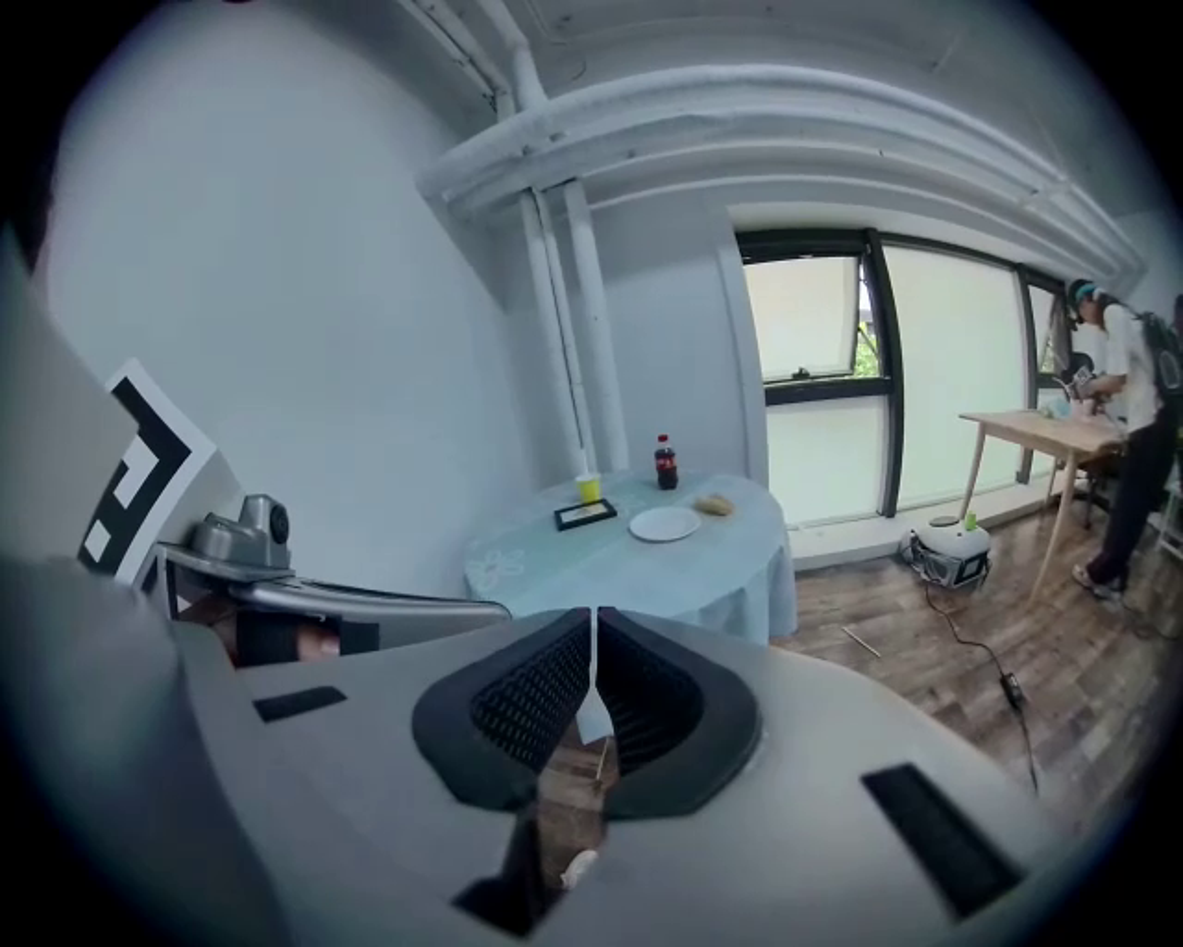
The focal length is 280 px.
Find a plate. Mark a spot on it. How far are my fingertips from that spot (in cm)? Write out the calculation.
Where the fingertips would meet: at (575, 603), depth ≈ 10.7 cm
Plate: at (662, 524), depth ≈ 59.5 cm
Ahead = object depth - fingertip depth = 59.5 - 10.7 = 48.8 cm
Right of the fingertips ≈ 16.0 cm
Down from the fingertips ≈ 6.1 cm
Distance = √(ahead² + right² + down²) = √(48.8² + 16.0² + 6.1²) = 51.7 cm
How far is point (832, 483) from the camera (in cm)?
134.2
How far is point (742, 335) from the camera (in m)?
1.02
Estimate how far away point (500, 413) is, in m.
1.16
